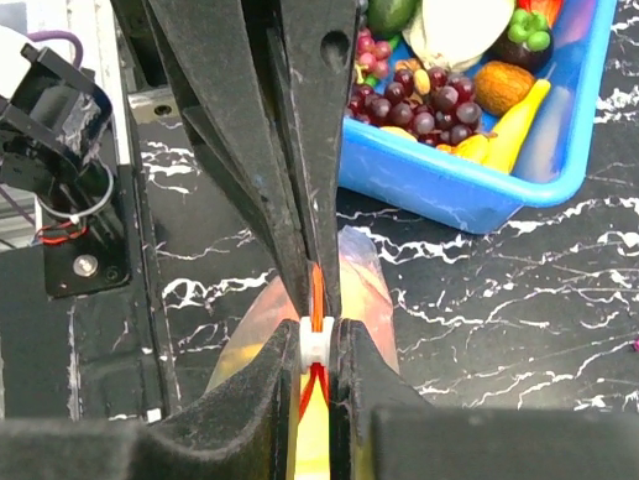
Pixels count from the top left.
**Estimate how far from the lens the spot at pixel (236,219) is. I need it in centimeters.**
Close to 50.5 centimeters.

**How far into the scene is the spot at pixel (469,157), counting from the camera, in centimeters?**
About 47.7 centimeters.

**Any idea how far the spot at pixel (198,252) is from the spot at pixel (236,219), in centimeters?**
Roughly 4.7 centimeters in a straight line.

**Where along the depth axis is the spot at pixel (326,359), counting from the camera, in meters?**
Looks like 0.139 meters.

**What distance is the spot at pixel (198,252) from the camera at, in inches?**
19.2 inches or so.

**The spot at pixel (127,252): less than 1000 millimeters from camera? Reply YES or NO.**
YES

